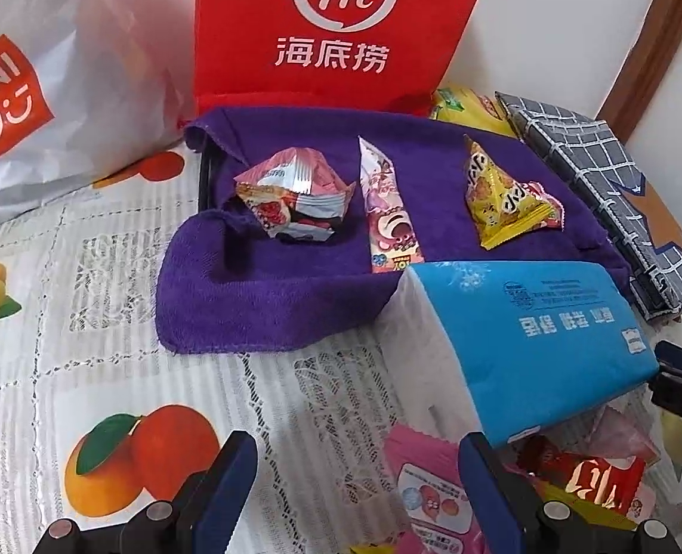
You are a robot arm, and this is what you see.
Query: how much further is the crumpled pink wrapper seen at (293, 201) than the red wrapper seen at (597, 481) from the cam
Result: Depth difference is 2.7 inches.
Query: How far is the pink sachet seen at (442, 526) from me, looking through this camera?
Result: Its depth is about 3.6 inches.
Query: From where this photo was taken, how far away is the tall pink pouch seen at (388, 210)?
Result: It's about 9.2 inches away.
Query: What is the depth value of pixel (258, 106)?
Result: It's roughly 11.4 inches from the lens.
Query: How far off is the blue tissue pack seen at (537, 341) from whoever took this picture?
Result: That's 5.5 inches.
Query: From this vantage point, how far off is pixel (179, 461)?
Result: 5.3 inches.
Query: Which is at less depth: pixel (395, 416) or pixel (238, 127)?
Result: Pixel (395, 416) is nearer the lens.
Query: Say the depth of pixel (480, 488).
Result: About 3.2 inches from the camera.
